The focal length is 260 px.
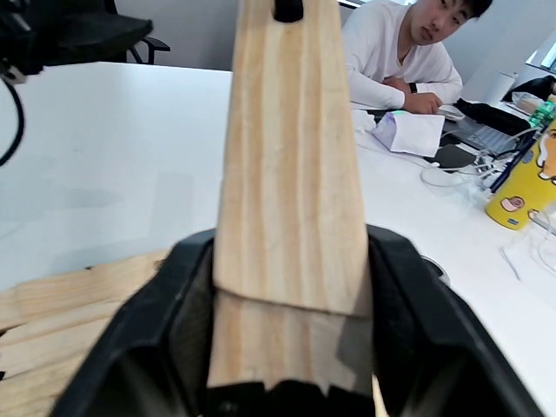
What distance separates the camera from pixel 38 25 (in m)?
0.137

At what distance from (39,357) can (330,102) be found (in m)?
0.228

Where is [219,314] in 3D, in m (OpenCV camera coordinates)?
(-0.017, 0.025, 0.069)

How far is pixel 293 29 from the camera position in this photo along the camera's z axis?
0.324 ft

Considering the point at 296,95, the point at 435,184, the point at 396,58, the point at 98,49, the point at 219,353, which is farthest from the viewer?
the point at 396,58

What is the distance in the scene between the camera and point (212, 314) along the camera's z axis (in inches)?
2.80

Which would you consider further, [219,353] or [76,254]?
[76,254]

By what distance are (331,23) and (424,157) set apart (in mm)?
633

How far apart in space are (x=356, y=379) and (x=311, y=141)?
0.221ft

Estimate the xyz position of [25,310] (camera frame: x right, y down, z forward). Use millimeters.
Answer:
(-182, 64, 185)

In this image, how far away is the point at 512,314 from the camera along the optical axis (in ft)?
1.047

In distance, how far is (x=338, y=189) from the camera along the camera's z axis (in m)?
0.078

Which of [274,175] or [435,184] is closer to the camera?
[274,175]

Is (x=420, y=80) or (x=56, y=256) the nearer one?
(x=56, y=256)

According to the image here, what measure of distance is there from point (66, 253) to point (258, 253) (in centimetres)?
25.6

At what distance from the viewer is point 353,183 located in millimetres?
79

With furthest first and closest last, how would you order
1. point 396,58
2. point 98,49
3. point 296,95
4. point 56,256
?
point 396,58 > point 56,256 > point 98,49 > point 296,95

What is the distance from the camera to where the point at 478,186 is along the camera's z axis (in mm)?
590

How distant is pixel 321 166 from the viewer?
0.081 metres

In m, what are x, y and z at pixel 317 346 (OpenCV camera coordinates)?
(0.009, 0.031, 0.065)

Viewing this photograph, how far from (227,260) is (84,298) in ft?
0.645

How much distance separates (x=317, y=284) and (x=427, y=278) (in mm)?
25

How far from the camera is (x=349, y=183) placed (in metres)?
0.079
